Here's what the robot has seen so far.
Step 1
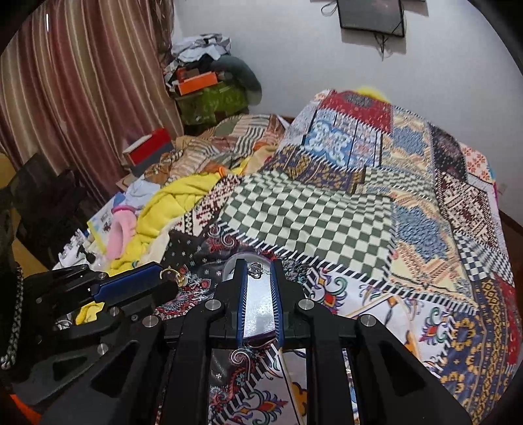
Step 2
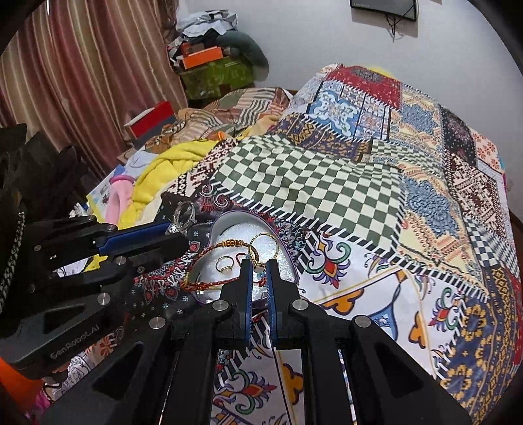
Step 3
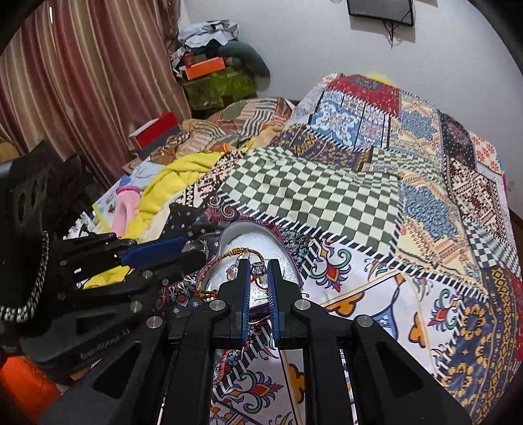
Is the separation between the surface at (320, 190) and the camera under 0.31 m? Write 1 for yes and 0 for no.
1
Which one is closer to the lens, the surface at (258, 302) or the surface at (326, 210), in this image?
The surface at (258, 302)
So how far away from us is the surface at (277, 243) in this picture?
0.207 m
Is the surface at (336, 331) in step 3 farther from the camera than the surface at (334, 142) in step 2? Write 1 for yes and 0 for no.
0
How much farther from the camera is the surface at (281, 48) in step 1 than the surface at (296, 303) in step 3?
0.997 m
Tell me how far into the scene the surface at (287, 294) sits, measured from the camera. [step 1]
0.086 m
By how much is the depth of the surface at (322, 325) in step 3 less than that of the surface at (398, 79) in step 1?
0.728 m
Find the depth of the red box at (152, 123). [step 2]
0.924 m
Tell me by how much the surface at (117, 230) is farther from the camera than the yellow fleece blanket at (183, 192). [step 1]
0.104 m
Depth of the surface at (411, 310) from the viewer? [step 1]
0.150 m
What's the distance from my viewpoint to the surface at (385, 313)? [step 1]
0.160 m
